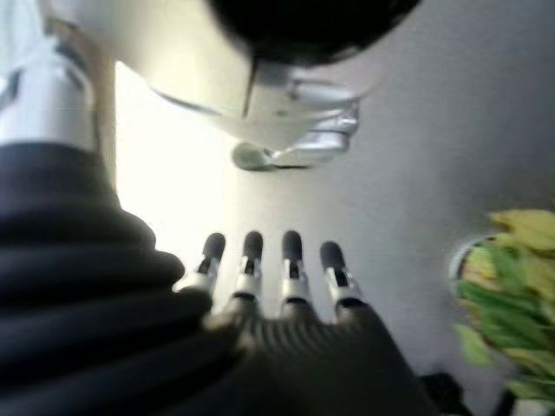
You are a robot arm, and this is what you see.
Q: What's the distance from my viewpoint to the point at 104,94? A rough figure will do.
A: 41 centimeters
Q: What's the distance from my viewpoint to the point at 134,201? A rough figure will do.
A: 59 centimeters
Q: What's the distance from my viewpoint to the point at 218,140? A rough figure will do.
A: 60 centimeters
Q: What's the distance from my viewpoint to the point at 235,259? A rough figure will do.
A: 62 centimeters
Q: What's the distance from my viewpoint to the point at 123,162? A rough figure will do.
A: 58 centimeters
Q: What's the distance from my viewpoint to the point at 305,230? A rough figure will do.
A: 64 centimeters
